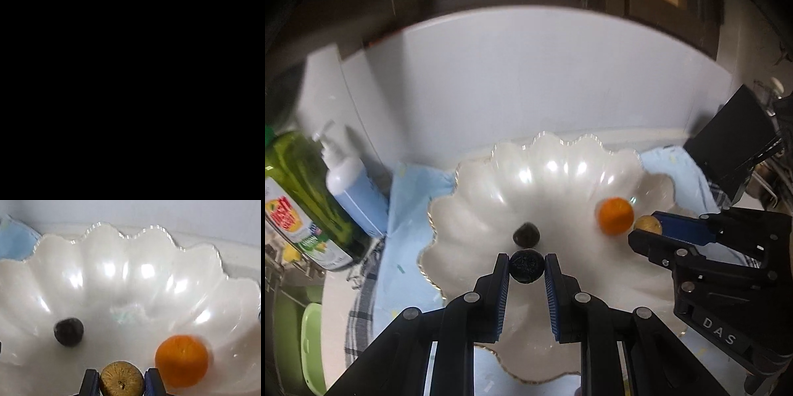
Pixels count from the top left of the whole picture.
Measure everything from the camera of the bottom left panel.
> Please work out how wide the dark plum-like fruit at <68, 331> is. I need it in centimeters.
2.9
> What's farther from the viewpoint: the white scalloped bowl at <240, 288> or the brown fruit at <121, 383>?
white scalloped bowl
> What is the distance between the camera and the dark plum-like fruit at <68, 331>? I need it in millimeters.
230
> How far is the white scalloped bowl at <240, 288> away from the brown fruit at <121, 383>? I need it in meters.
0.149
